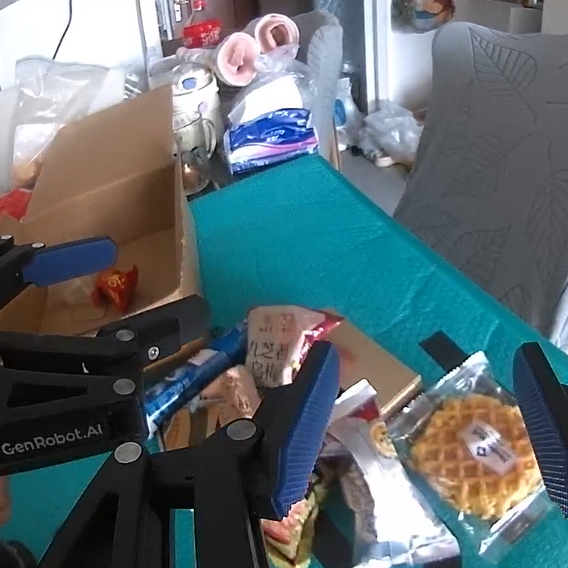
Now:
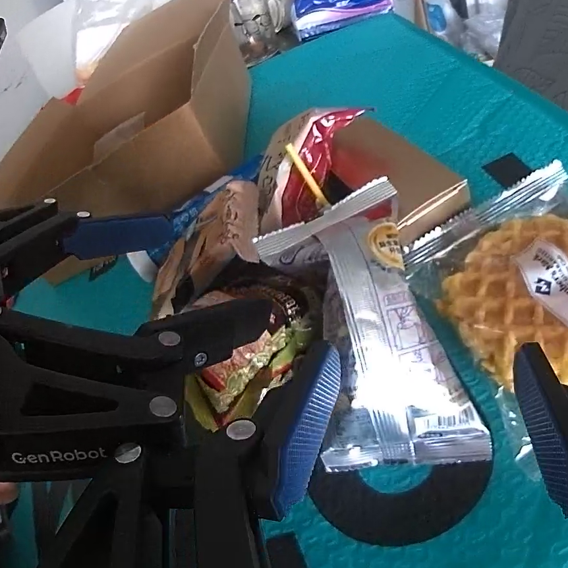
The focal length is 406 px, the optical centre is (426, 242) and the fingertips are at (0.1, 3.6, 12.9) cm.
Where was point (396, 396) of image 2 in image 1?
[402, 531]
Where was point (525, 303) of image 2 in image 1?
[470, 463]
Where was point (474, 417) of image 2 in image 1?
[447, 532]
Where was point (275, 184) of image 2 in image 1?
[268, 373]
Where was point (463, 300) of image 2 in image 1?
[429, 463]
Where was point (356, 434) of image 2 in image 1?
[376, 554]
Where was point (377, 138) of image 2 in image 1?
[346, 337]
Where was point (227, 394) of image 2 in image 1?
[292, 546]
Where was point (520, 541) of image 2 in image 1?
out of view
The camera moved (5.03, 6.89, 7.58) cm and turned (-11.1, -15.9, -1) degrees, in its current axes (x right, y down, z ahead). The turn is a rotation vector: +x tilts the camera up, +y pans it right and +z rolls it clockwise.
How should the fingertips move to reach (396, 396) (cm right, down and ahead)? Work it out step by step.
In image 1: (402, 531)
Lens distortion: large, but it mostly cancels out here
With the camera's turn undone = (402, 531) rotated by (11.1, 15.9, 1) degrees = (509, 430)
Disparity in x = 509 - 396 = 113 px
Pixels from centre = 509 - 426 = 83 px
Depth = (focal length * move right - pixels from centre * move ahead) / disparity = (406 * 5.03 - 83 * 7.58) / 113 = (2042.18 - 629.14) / 113 = 1413.04 / 113 = 12.5 cm
Right of the camera ~ -1.0 cm
Down from the camera ~ 5.0 cm
From the fingertips = (right, down, depth) - fingertips = (-1.0, 5.0, 12.5) - (0.1, 3.6, 12.9) = (-1.1, 1.4, -0.4) cm
Would the fingertips close on that exact spot? maybe
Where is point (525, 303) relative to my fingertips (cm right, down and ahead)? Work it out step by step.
In image 1: (470, 463)
Lens distortion: too large to triangulate
Depth ~ 15.4 cm
Right of the camera = (x - centre x) * depth / focal length = (525 - 426) * 15.4 / 406 = 3.8 cm
Down from the camera = (y - centre y) * depth / focal length = (303 - 242) * 15.4 / 406 = 2.3 cm
From the fingertips = (right, down, depth) - fingertips = (3.8, 2.3, 15.4) - (0.1, 3.6, 12.9) = (3.7, -1.3, 2.5) cm
Would the fingertips close on that exact spot? no
